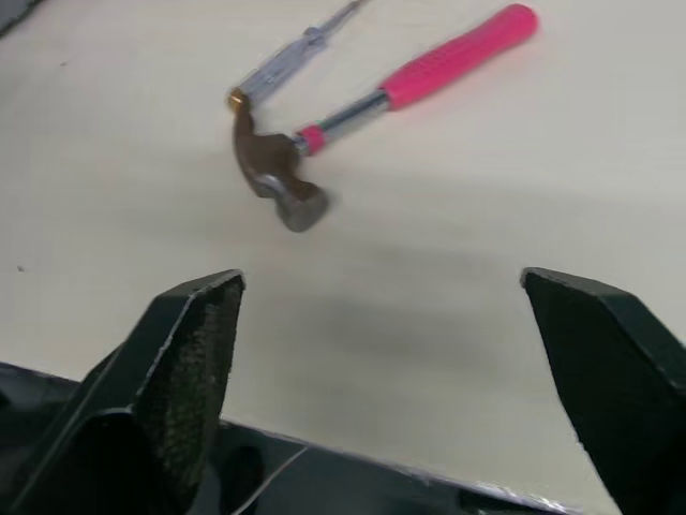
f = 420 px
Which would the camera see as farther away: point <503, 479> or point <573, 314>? point <503, 479>
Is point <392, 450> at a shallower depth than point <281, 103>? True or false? true
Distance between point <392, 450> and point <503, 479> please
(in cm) about 3.4 centimetres
